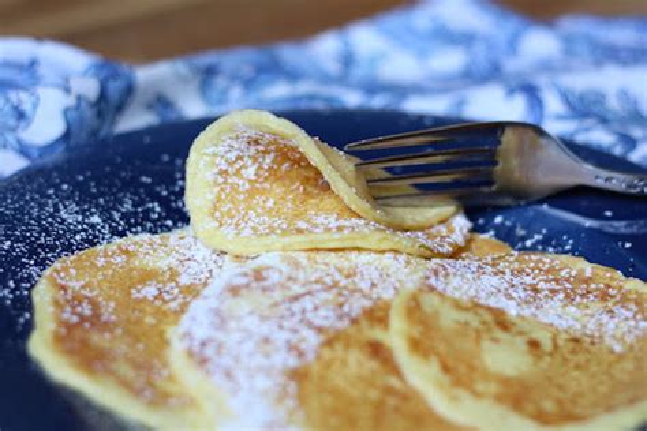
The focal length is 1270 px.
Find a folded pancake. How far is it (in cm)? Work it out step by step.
Position in the image: (298, 195)
Endpoints: (189, 165), (464, 242)
Apparent size = √((464 - 189)² + (242 - 165)²) = 286 px
Real size ≈ 7.7 cm
Distance = focal length · real size / apparent size = 1270 · 7.7 / 286 = 34.2 cm
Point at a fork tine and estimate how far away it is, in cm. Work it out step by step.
Position in the image: (425, 137)
Endpoints: (344, 147), (505, 123)
Apparent size = √((505 - 344)² + (147 - 123)²) = 163 px
Real size ≈ 4.5 cm
Distance = focal length · real size / apparent size = 1270 · 4.5 / 163 = 35.1 cm
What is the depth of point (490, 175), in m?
0.368
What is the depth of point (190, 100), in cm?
46.9
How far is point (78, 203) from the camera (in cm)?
35.4
